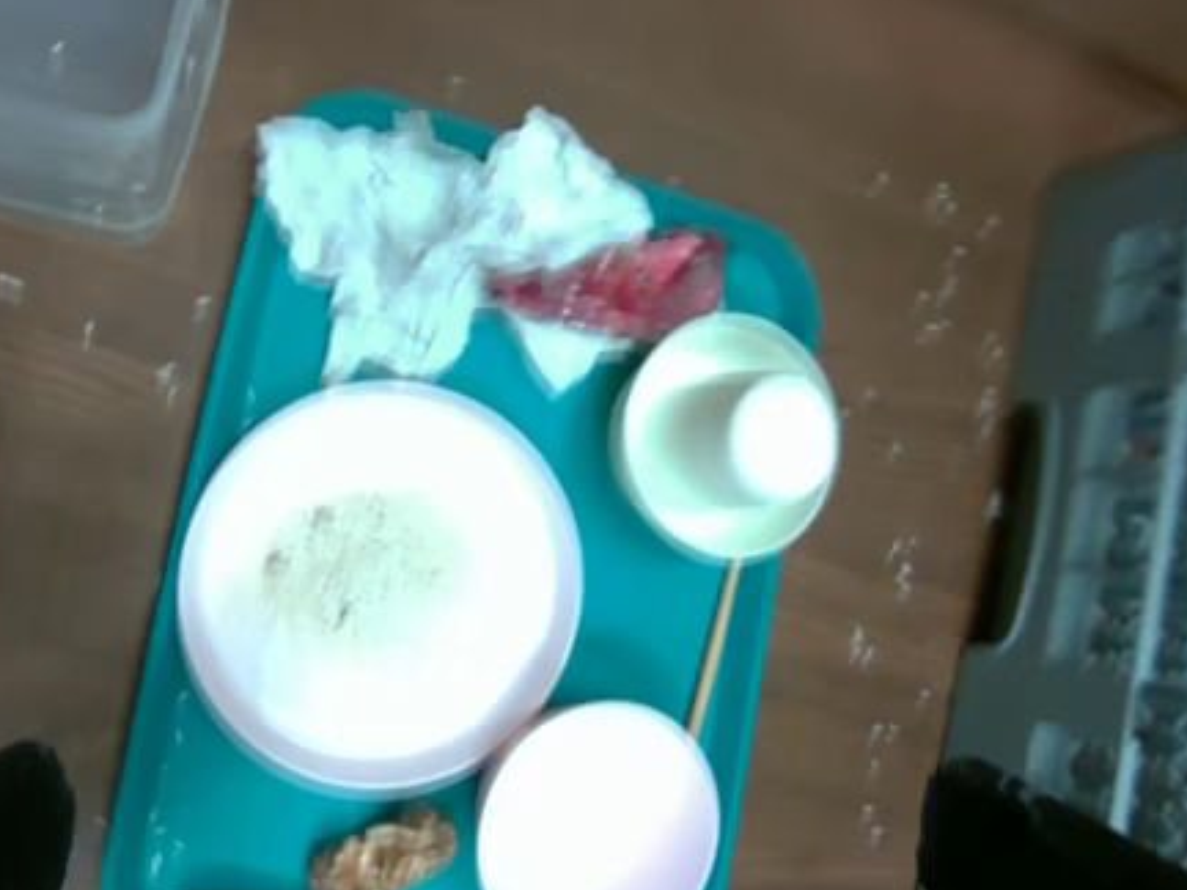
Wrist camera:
Prompt: Does the left side of the frame lie nearer to the teal tray at (218, 828) than the right side does?
Response: yes

Prompt: On which side should I place a label so it stays clear of the teal tray at (218, 828), left or right?
Response: right

